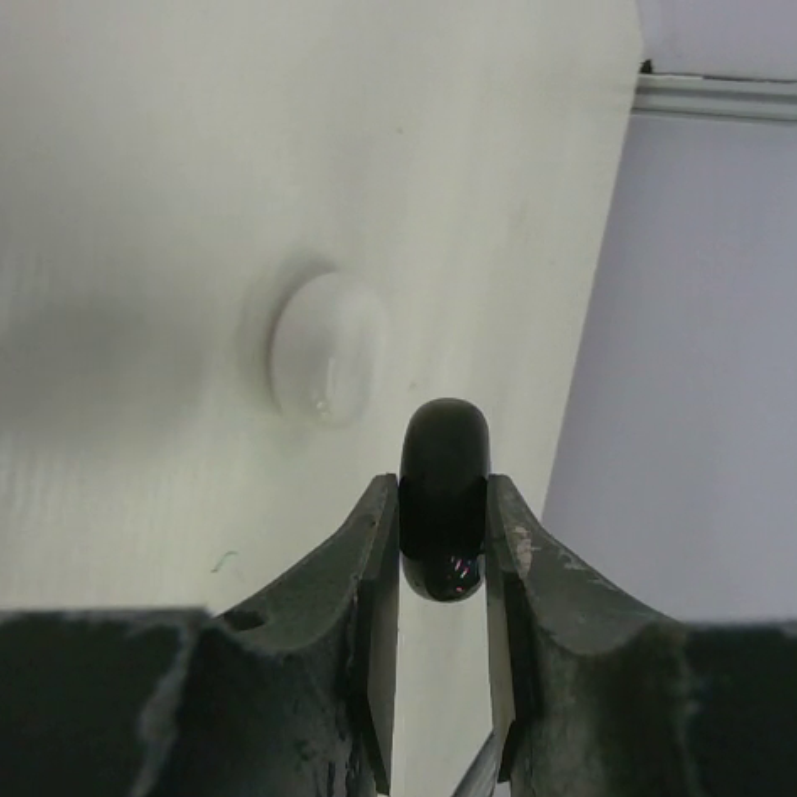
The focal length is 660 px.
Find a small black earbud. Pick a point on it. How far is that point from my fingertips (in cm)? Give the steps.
Where the fingertips would meet: at (443, 488), depth ≈ 14.9 cm
Small black earbud: at (445, 450), depth ≈ 14.4 cm
Forward = object depth - fingertip depth = 14.4 - 14.9 = -0.5 cm
Right of the fingertips ≈ 0.1 cm
Down from the fingertips ≈ -0.9 cm
Total distance = √(forward² + right² + down²) = √((-0.5)² + 0.1² + (-0.9)²) = 1.0 cm
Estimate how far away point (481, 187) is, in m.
0.314
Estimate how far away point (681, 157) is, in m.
0.677
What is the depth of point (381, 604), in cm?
10.3
